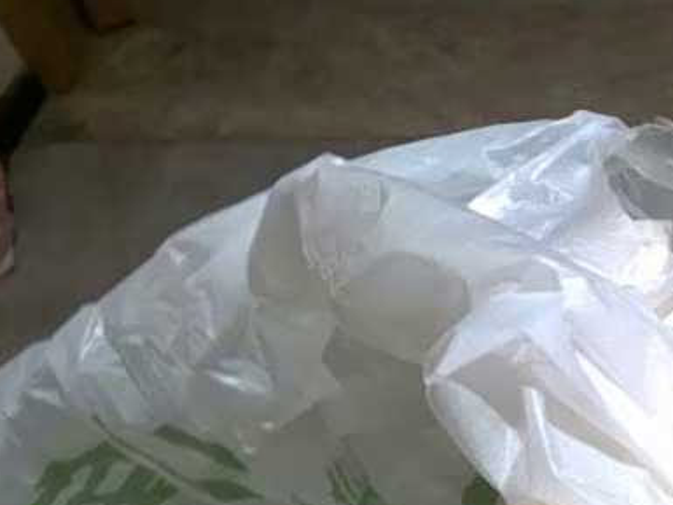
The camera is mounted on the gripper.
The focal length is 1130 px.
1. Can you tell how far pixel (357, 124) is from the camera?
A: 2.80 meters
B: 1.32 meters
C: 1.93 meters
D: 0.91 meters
B
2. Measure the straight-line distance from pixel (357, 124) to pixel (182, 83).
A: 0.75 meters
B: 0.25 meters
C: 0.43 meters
B
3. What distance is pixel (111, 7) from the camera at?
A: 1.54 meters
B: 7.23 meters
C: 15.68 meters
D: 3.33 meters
A
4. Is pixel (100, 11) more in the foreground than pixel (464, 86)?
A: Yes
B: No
B
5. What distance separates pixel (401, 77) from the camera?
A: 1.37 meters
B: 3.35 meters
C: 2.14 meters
A
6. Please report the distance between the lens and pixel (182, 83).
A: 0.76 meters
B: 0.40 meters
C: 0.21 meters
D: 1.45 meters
D
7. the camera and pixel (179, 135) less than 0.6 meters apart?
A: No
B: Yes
A
